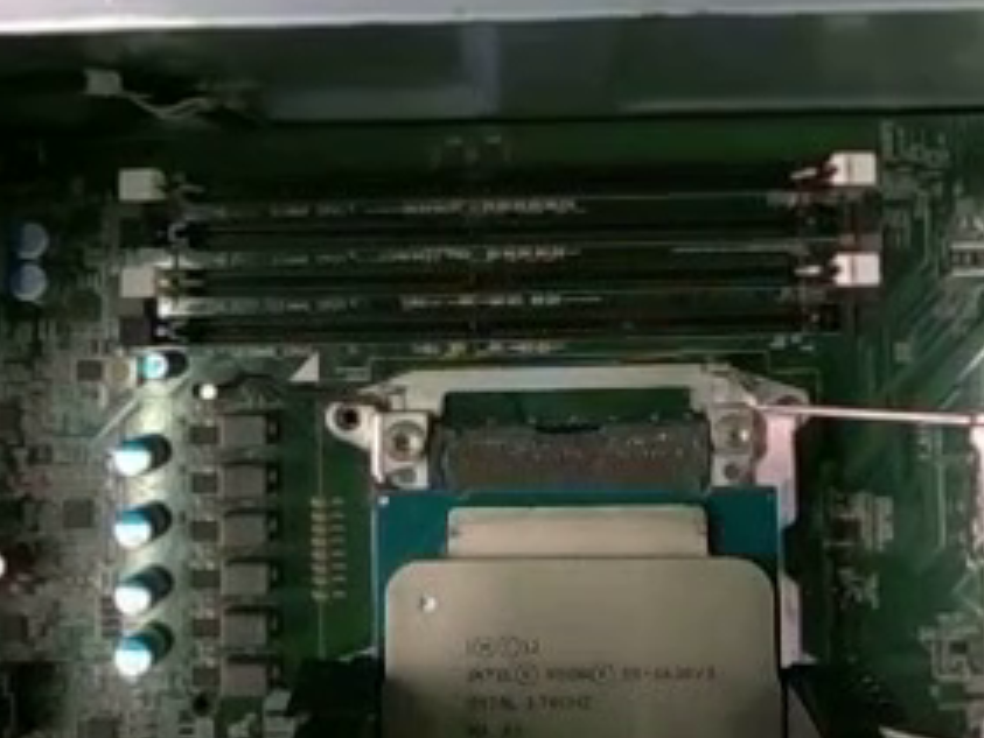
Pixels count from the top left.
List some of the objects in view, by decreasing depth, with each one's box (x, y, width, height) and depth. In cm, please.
1. black RAM slot: [186, 157, 679, 60]; 30.2 cm
2. black RAM slot: [179, 189, 679, 42]; 30.1 cm
3. black RAM slot: [172, 210, 679, 45]; 30.0 cm
4. black RAM slot: [161, 245, 679, 52]; 29.9 cm
5. black RAM slot: [161, 280, 669, 38]; 29.9 cm
6. black RAM slot: [165, 311, 672, 39]; 29.9 cm

